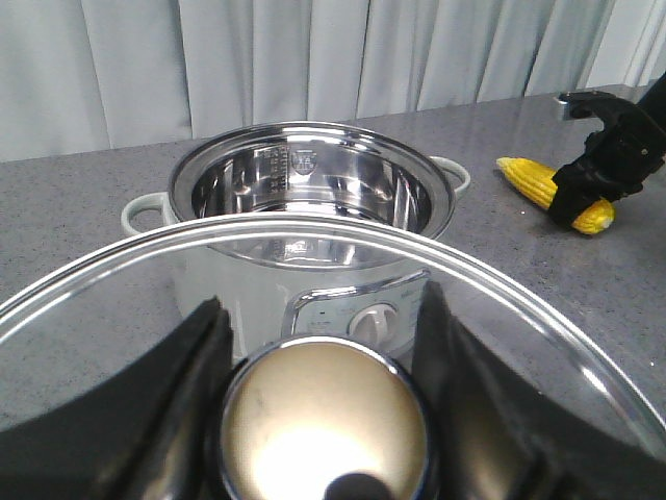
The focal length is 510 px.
Input: how far apart the point at (506, 50) and the point at (511, 132)
Use m. Roughly is fine. Digits only.
Output: 0.18
Input: Can you tell me which is farther away, the point at (200, 183) or the point at (547, 199)?
Output: point at (547, 199)
Input: Relative to the camera, is the point at (483, 50) nearer than the point at (608, 397)? Write 1 for yes and 0 for no.
Output: 0
Input: Give me the range from the camera to the point at (511, 132). Use m. Roughly is fine. Digits only.
Output: 0.88
Input: Please identify which of the point at (265, 186) and the point at (506, 50) is nearest the camera.
Output: point at (265, 186)
Input: Judging from the image, how far is the point at (608, 397) from the point at (265, 186)? Use m. Roughly is fine. Digits only.
Output: 0.41
Input: Checking: how far is the point at (547, 199) from the point at (483, 50)? Use m. Roughly is fine. Digits only.
Output: 0.40
